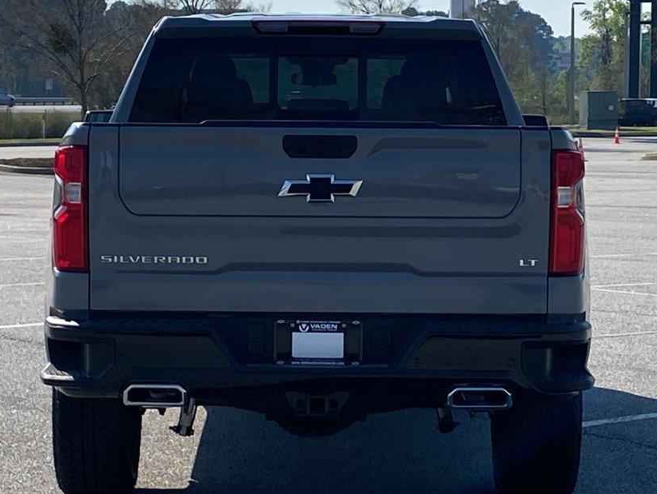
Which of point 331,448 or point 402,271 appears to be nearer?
point 402,271

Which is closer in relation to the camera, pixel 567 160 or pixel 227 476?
pixel 567 160

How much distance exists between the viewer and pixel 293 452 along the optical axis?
6.76m

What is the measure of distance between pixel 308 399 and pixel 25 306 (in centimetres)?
698

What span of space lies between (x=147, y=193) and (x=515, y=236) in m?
1.39

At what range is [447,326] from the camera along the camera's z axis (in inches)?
197

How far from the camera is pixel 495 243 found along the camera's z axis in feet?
16.5

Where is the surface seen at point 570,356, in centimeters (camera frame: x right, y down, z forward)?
(93, 42, 512)

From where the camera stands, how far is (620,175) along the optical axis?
33.9 meters

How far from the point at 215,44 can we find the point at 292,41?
362 mm

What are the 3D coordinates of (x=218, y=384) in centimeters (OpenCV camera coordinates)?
(-42, 52, 506)

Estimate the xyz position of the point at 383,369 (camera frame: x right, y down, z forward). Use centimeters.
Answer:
(21, 46, 505)

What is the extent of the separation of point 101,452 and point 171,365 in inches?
29.2

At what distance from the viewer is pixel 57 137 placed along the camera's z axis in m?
57.7

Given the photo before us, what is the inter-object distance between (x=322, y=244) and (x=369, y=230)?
0.61 ft

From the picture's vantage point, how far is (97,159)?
16.4 ft

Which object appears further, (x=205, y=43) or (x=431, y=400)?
(x=205, y=43)

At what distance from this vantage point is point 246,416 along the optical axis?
769cm

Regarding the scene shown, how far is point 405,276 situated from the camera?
5041 mm

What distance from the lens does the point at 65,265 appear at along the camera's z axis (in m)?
5.08

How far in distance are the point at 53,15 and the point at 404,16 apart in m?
62.1
